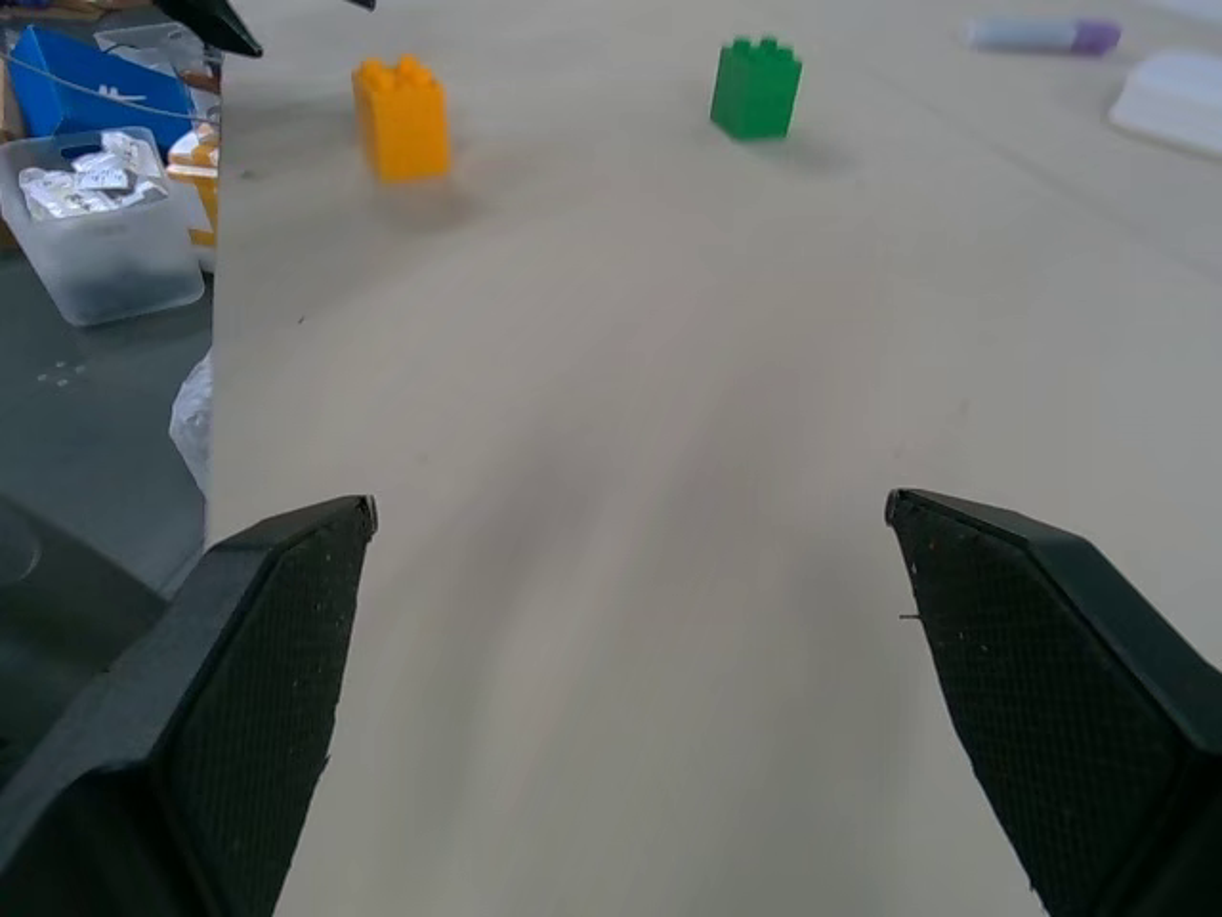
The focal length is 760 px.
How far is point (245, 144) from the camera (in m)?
0.351
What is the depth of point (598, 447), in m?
0.215
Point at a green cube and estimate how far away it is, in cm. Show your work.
Location: (757, 75)
Endpoints: (748, 138), (764, 38)
Apparent span = sqrt((764 - 748)^2 + (138 - 38)^2) = 101 px
Real span: about 4.8 cm
Depth = focal length * real span / apparent span = 760 * 4.8 / 101 = 36.1 cm
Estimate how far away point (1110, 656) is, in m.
0.063
